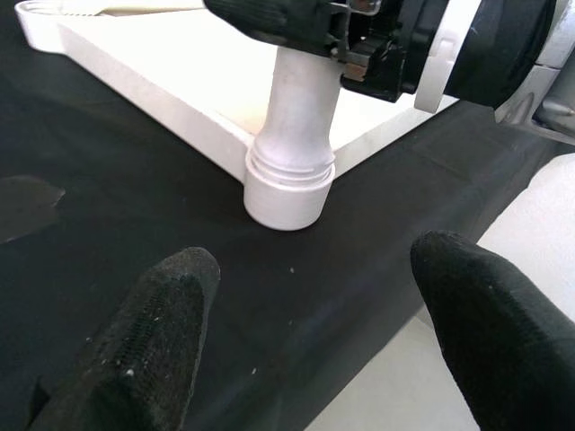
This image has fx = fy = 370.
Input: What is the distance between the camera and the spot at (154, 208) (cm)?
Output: 21.6 centimetres
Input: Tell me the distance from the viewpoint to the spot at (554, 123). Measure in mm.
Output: 118 millimetres
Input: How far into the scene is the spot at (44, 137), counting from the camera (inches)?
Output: 9.6 inches
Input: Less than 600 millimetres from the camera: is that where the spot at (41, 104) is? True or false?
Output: True
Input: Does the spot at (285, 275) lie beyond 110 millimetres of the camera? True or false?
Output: True
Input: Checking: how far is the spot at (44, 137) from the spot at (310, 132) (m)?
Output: 0.187 metres
